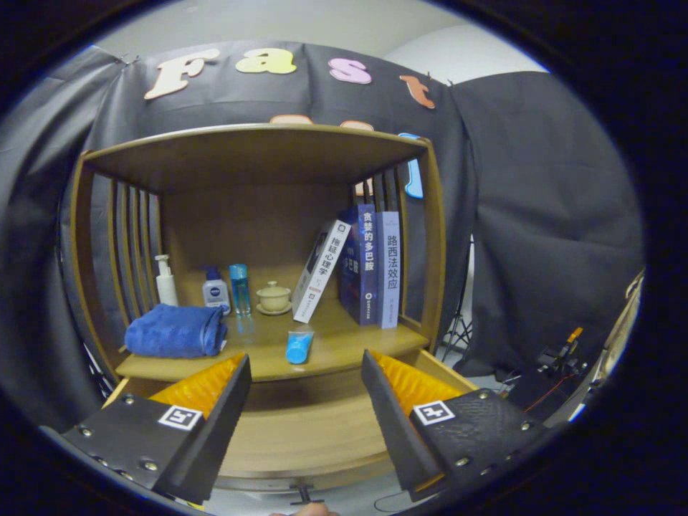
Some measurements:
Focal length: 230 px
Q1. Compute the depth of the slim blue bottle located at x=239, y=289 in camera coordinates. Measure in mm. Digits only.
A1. 489

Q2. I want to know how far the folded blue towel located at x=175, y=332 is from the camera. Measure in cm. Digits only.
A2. 27.5

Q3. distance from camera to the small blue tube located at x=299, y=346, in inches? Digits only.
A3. 12.2

